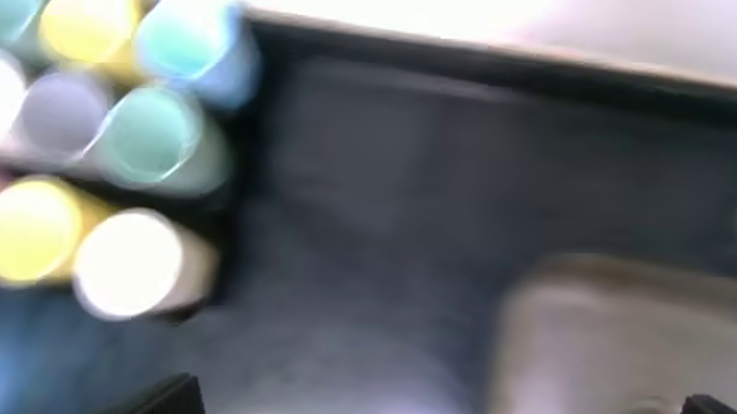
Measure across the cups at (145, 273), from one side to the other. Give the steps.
Real span ~ 7.9 cm
Opposite edges: (136, 209), (152, 315)
Span in the image = sqrt((152 - 136)**2 + (315 - 209)**2) = 107 px
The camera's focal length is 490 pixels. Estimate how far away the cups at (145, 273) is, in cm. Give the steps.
Depth = focal length * real span / span in the image = 490 * 7.9 / 107 = 36.2 cm
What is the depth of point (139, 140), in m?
0.373
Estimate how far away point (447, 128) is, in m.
0.427
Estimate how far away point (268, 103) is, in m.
0.442
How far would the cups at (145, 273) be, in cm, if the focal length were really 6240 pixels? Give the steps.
Depth = focal length * real span / span in the image = 6240 * 7.9 / 107 = 460.7 cm
